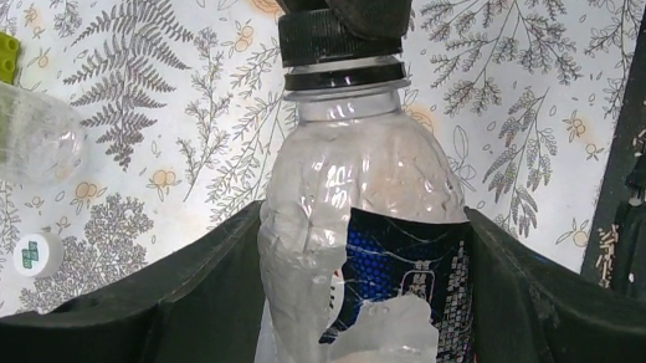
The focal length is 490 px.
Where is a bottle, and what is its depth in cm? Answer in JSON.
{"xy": [365, 238], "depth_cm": 10.3}
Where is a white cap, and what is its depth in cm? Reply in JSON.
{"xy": [40, 250], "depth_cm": 32.0}
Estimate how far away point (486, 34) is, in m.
0.30
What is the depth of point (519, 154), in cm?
28.7
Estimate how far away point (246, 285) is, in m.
0.12
